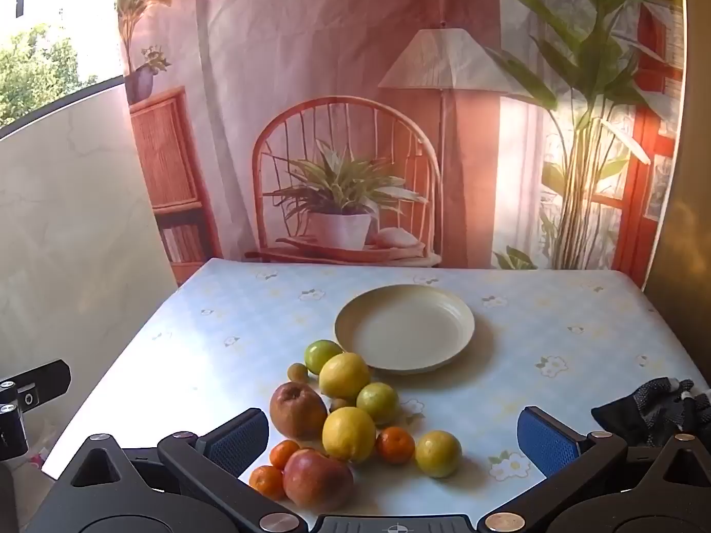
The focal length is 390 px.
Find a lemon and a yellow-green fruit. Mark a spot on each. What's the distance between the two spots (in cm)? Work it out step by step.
Lemon: at (349, 434), depth ≈ 35.7 cm
Yellow-green fruit: at (438, 453), depth ≈ 34.7 cm
Difference in the image plane ≈ 8.6 cm
Depth difference = 35.7 - 34.7 = 1.0 cm
Distance = √(difference in the image plane² + depth difference²) = √(8.6² + 1.0²) = 8.7 cm
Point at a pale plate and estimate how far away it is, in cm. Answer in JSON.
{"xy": [411, 296], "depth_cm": 60.4}
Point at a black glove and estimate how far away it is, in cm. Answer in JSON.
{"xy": [663, 414], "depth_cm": 36.2}
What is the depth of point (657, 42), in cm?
44.7
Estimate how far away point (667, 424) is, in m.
0.351
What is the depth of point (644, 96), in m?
0.528
